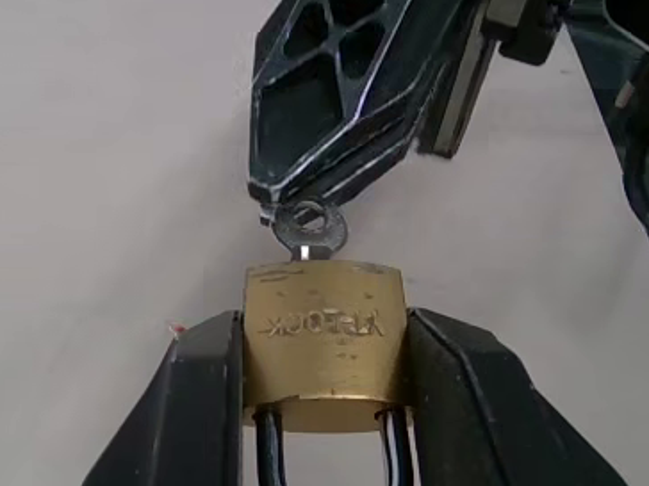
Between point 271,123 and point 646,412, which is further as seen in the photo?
point 646,412

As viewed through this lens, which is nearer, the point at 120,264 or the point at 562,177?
the point at 120,264

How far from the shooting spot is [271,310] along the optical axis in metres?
0.096

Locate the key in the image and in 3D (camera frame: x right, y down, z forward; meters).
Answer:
(309, 232), at (-0.002, -0.001, 0.103)

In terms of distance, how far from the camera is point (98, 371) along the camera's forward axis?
195 mm

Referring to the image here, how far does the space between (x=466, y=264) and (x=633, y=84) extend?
0.271ft

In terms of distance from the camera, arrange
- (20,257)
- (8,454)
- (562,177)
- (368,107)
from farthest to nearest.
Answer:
(562,177) > (20,257) > (8,454) > (368,107)

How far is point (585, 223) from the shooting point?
264 millimetres

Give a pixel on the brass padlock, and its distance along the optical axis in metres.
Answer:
(323, 351), 0.091 metres

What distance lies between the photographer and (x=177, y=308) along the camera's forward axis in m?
0.213

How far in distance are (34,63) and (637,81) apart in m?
0.216

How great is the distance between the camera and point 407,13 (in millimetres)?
108

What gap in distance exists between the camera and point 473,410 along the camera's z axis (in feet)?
0.237

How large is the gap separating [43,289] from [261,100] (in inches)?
5.25

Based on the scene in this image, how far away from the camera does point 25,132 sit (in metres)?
0.250

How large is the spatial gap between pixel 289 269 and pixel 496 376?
0.034 metres

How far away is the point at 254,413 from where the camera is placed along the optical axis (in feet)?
0.313

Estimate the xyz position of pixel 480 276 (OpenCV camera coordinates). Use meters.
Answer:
(0.052, 0.012, 0.240)

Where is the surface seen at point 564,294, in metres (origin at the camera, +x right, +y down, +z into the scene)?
(0.079, 0.018, 0.241)
